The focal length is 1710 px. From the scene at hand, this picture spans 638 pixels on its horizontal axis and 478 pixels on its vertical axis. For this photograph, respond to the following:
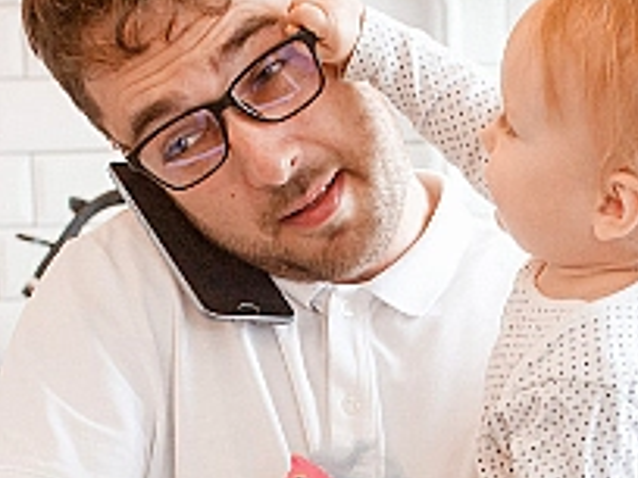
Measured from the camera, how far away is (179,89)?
1.28 meters

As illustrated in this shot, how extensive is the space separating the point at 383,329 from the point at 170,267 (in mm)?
166

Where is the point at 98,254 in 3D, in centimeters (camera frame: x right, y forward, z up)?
(-16, 130, -1)

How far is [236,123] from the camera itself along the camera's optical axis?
1.28 meters

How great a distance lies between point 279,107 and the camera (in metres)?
1.30

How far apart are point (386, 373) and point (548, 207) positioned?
0.22 m

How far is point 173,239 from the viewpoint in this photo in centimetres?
130

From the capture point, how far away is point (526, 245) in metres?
1.16

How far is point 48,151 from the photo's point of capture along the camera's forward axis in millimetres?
2648

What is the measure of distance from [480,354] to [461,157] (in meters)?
0.15

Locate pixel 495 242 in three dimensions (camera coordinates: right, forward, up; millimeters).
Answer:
(143, 1381, -2)

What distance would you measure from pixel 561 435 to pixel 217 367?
303 mm

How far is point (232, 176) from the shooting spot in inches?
50.7

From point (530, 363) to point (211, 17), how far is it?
361 millimetres

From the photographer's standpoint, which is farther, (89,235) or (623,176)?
(89,235)

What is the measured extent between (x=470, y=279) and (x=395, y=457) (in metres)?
0.17

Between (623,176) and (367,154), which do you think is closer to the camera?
(623,176)

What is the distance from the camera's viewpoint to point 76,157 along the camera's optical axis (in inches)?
104

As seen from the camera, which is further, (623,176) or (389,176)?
(389,176)

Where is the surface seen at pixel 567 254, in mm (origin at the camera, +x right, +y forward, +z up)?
(167, 1142, -10)

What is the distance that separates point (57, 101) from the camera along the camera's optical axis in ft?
8.65
